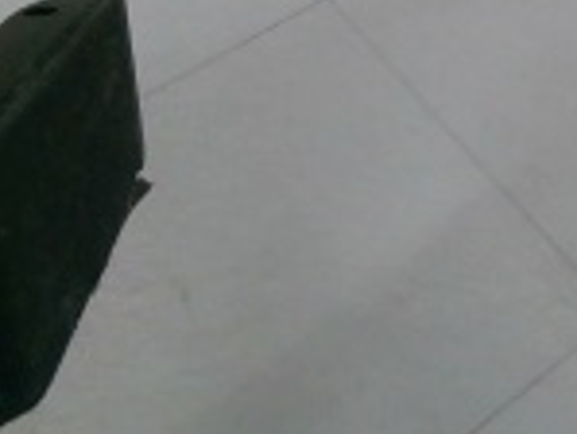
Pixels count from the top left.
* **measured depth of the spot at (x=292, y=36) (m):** 0.181
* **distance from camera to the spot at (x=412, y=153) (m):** 0.166
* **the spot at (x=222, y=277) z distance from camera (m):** 0.158
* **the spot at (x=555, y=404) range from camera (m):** 0.143
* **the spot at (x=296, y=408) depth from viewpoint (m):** 0.146
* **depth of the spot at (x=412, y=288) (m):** 0.154
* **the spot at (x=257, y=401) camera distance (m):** 0.147
